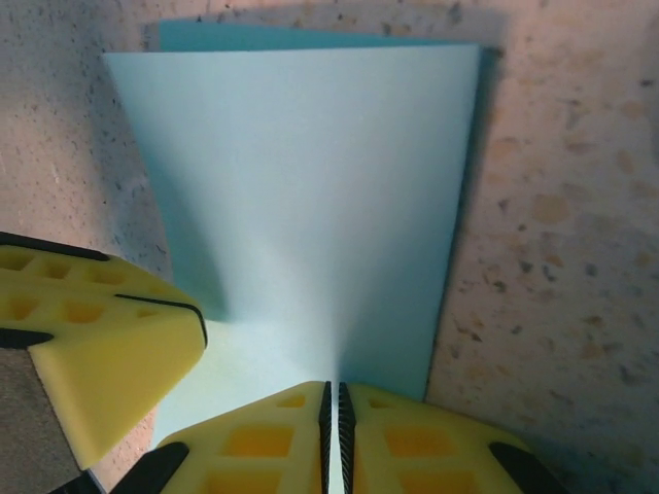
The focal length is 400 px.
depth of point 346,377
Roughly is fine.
Approximately 9 centimetres.
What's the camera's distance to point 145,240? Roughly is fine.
Approximately 15 centimetres.
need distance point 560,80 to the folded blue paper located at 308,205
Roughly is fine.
Approximately 5 centimetres.
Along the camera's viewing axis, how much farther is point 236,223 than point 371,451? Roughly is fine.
Approximately 4 centimetres.
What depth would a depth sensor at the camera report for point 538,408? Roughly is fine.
Approximately 6 centimetres.
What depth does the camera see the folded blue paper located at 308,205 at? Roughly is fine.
Approximately 8 centimetres.
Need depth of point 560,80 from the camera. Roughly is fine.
Approximately 5 centimetres.
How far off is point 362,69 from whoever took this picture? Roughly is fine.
Approximately 6 centimetres.
